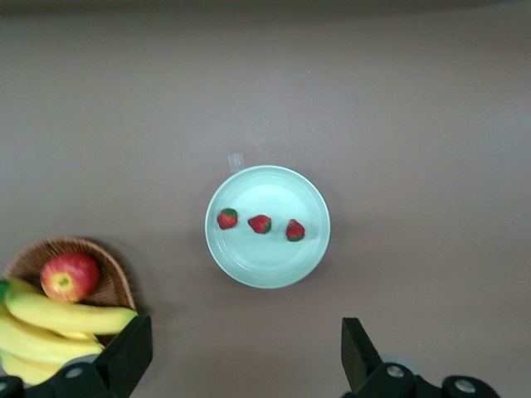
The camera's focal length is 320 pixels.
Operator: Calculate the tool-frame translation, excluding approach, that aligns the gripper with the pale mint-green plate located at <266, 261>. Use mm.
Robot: You'd move 7 millimeters right and 67 millimeters down.
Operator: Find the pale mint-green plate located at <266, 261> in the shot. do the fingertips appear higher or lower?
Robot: In the shot, the fingertips appear lower than the pale mint-green plate located at <266, 261>.
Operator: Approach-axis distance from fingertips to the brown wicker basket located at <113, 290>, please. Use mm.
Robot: Still 352 millimeters.
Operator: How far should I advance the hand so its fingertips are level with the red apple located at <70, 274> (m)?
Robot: Looks like 0.297 meters.
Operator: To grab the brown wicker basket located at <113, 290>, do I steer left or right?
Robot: Should be left.
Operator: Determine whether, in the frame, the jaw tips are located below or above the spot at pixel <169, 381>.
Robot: The jaw tips appear above the spot at pixel <169, 381> in the frame.
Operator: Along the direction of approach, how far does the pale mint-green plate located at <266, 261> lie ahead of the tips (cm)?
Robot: Approximately 36.1 centimeters.
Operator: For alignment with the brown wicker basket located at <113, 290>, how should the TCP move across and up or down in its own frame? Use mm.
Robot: It's 245 millimeters left and 114 millimeters down.
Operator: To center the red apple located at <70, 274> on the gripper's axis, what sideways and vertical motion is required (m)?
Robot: Shift 0.278 meters left and 0.069 meters down.
